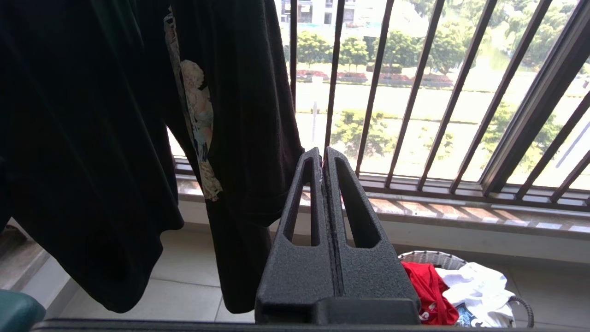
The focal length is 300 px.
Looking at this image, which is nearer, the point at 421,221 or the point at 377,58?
the point at 377,58

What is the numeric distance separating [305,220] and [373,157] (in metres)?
0.357

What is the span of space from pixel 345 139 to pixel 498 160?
0.558 metres

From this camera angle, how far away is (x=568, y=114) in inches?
36.91

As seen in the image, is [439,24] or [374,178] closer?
[439,24]

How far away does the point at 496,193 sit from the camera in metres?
1.143

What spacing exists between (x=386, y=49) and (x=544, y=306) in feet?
3.797

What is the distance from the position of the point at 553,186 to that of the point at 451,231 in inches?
16.54

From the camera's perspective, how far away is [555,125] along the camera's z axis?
0.971m

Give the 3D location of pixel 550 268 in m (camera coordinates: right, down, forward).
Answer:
(1.075, 0.416, 1.244)

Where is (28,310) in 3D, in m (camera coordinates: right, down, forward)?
(-0.520, 0.279, 0.591)

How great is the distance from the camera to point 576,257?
117.7 cm

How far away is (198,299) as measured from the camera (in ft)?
3.806

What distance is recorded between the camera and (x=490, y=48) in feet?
2.708

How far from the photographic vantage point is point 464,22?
78.8cm

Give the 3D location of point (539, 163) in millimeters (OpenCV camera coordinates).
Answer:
(853, -18, 1030)

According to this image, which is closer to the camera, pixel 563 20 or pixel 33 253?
pixel 563 20

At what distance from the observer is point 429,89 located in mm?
925

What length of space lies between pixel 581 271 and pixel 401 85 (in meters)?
1.142

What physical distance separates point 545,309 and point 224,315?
1.223 m

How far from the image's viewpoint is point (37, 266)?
102.0 cm
